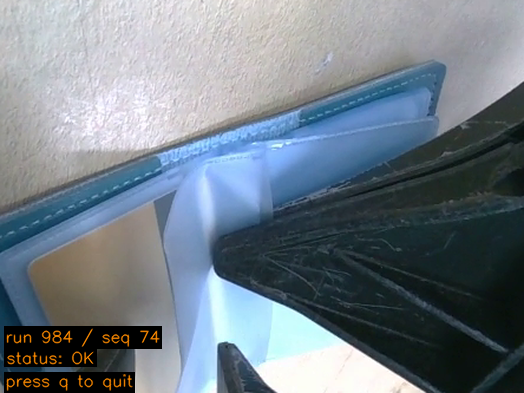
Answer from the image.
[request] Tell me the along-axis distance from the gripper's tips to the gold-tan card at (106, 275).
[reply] 1.2 cm ahead.
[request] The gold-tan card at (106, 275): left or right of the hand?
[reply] Should be left.
